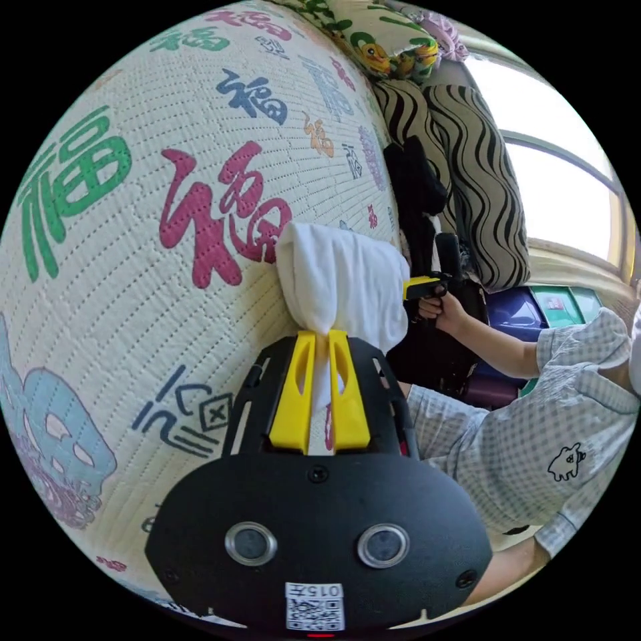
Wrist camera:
How far from the camera would you say pixel (200, 260) is? (in cm)
10
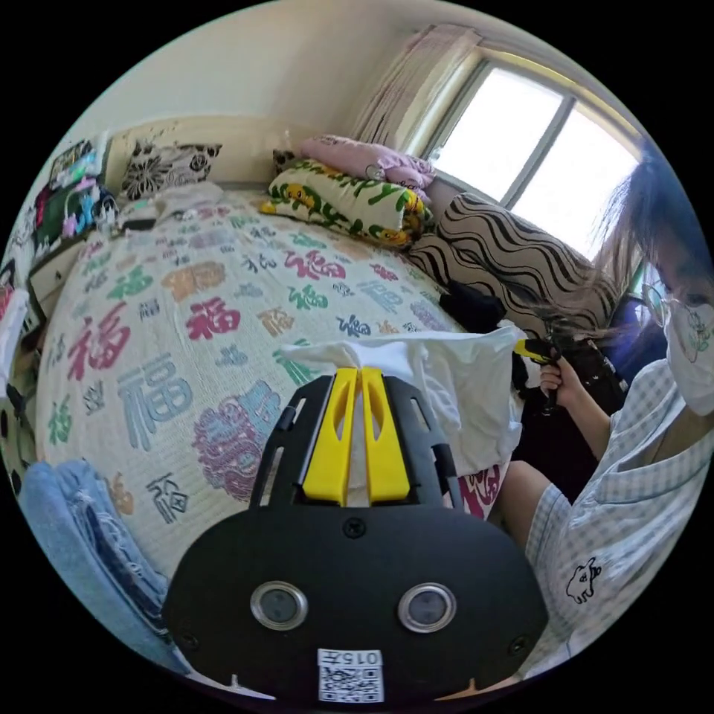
How far from the camera would you say pixel (241, 193) is? (in cm)
96
